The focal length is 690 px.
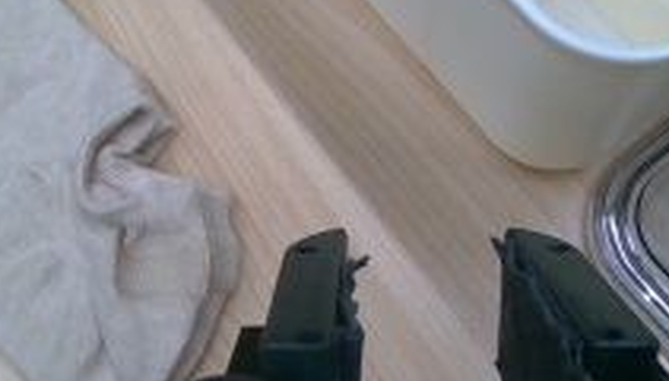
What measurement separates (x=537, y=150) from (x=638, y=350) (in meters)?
0.14

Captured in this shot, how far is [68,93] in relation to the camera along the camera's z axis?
0.783ft

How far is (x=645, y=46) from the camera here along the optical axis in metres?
0.22

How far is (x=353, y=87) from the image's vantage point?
9.14 inches

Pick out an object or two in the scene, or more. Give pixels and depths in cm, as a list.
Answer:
- sock (30, 176): 22.9 cm

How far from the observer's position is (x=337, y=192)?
8.63 inches

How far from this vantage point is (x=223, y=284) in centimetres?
21.1

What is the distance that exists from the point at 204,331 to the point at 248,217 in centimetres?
3.8

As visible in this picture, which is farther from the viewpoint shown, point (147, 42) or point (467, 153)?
point (147, 42)

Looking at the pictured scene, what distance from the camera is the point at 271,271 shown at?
21.1 cm

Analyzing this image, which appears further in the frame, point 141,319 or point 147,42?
point 147,42

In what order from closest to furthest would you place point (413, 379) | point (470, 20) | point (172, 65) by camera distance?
point (470, 20) < point (413, 379) < point (172, 65)

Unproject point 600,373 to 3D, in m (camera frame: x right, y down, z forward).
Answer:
(0.026, 0.018, 0.065)

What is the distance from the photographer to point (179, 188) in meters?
0.22

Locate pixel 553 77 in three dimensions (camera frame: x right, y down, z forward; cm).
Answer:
(5.0, -2.6, 15.8)

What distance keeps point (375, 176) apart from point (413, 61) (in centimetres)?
4.3

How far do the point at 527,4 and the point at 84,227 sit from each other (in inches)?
5.91

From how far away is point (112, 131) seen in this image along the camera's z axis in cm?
23.2
